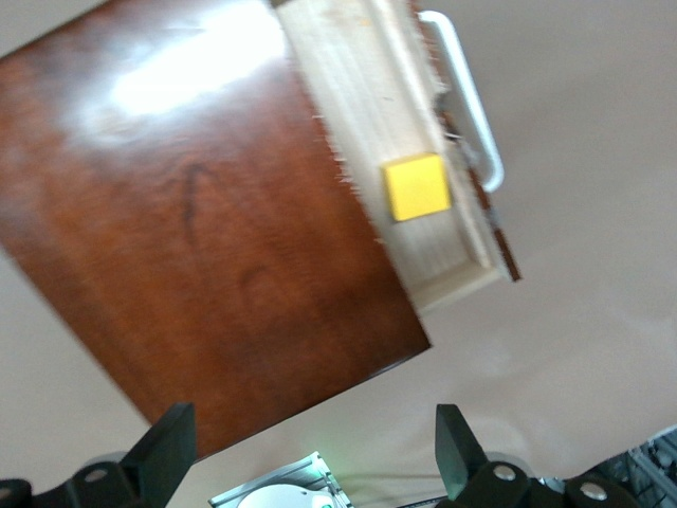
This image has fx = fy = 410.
the block grip opening	58 mm
estimated 3D distance, the pale tray @ (360, 96) to the handle @ (465, 96)	95 mm
measured depth of the handle	362 mm
